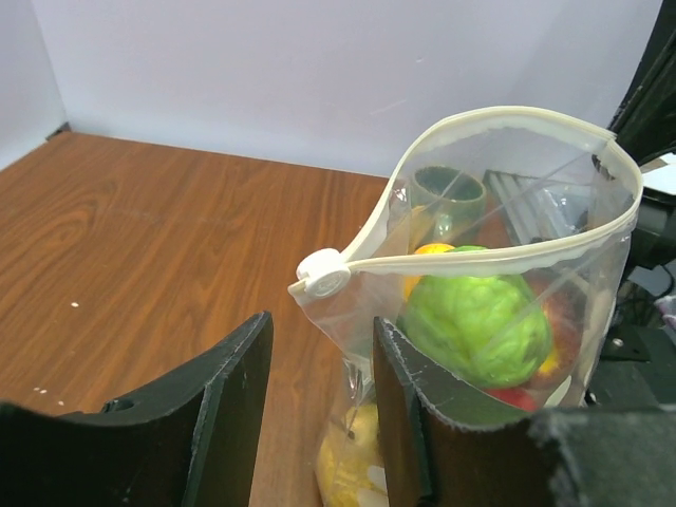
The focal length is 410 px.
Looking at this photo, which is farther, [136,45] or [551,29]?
[136,45]

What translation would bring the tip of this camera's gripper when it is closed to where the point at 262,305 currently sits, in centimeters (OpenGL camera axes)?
(-7.6, -2.5, -27.2)

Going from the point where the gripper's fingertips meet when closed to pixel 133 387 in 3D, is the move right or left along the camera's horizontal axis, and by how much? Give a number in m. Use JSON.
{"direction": "left", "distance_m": 0.165}

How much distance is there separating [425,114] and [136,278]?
49.3cm

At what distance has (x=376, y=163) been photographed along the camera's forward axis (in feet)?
2.387

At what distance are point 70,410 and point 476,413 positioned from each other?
1.155 feet

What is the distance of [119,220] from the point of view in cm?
50.0

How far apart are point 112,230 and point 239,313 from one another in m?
0.205

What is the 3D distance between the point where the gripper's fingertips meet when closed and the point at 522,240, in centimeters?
15.8

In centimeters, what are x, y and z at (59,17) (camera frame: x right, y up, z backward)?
(-43.0, 36.1, -61.5)

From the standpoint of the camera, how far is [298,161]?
29.05 inches

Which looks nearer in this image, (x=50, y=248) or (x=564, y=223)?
(x=564, y=223)

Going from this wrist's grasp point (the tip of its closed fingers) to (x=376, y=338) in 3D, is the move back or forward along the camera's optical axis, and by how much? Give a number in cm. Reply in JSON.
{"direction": "back", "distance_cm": 2.0}

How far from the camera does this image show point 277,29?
1.982 feet

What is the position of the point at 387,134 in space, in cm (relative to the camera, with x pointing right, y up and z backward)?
(7.1, 20.6, -69.4)

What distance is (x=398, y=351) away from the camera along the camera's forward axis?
0.347 ft

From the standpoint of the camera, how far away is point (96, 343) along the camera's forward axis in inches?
14.24

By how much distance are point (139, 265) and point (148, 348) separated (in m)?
0.116

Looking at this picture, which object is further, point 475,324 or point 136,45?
point 136,45

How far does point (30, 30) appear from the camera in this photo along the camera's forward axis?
0.610 meters

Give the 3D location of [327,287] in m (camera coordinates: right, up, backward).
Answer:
(-0.006, -0.010, -0.137)

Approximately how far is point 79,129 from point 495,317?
0.804 m

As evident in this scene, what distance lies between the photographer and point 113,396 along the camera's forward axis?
1.070 feet

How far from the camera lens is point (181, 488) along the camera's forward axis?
62 mm

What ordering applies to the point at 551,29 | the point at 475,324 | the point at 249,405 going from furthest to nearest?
the point at 551,29
the point at 475,324
the point at 249,405

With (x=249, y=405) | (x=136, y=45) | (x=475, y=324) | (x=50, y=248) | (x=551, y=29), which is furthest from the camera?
(x=136, y=45)

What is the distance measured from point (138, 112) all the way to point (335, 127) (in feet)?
1.113
